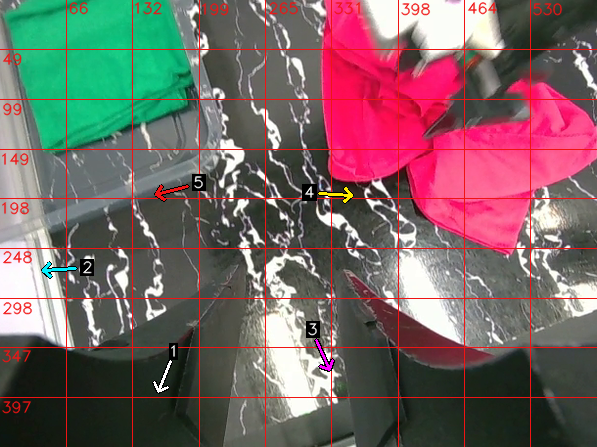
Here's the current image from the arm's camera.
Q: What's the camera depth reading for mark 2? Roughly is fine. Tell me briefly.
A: 436 millimetres, roughly.
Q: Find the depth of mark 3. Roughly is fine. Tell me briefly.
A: 386 millimetres, roughly.
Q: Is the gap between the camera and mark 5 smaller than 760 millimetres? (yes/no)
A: yes
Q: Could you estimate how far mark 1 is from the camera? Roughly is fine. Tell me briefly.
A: About 61 millimetres from the camera.
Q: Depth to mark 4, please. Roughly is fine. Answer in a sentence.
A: I'd say 416 millimetres.
